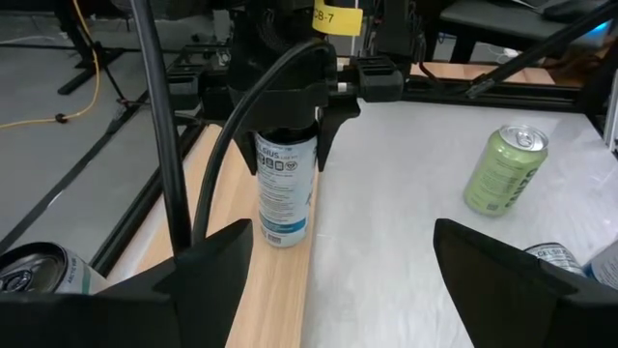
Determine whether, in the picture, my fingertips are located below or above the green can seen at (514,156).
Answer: below
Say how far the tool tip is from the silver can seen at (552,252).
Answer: about 34.8 centimeters
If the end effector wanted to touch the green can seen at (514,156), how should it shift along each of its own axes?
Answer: 22.6 centimeters right, 4.6 centimeters down, 25.5 centimeters forward
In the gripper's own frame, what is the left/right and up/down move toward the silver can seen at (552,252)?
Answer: 25.3 centimeters right, 13.8 centimeters down
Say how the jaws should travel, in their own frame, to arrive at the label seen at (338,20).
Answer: 0.5 centimeters right, 7.9 centimeters up, 10.7 centimeters forward
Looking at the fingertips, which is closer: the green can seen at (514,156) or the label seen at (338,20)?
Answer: the label
